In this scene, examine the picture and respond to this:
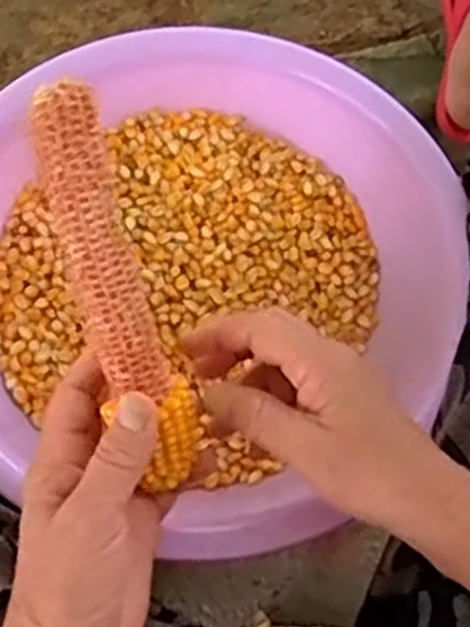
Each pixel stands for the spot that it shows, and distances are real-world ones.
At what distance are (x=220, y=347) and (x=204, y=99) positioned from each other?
248 mm

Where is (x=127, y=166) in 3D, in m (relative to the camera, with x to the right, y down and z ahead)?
(-0.074, -0.101, 0.581)

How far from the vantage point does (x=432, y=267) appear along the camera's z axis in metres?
0.55

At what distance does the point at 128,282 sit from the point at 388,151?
0.25 m

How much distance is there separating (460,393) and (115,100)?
0.31 meters

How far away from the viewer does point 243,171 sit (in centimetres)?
59.3

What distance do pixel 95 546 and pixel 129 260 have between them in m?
0.12

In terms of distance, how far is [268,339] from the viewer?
41.4cm

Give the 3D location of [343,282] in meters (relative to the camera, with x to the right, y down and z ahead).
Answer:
(0.074, -0.023, 0.593)

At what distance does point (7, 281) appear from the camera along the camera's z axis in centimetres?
56.3

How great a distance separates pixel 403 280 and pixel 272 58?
17.3cm

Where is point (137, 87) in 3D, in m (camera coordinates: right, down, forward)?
(-0.069, -0.161, 0.596)

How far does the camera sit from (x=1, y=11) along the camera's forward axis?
91.5 cm

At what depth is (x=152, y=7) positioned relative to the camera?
924mm

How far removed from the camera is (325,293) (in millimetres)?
592

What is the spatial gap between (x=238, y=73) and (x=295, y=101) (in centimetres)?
4.4

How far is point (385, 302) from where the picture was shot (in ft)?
1.93

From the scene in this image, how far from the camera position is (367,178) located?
23.09 inches
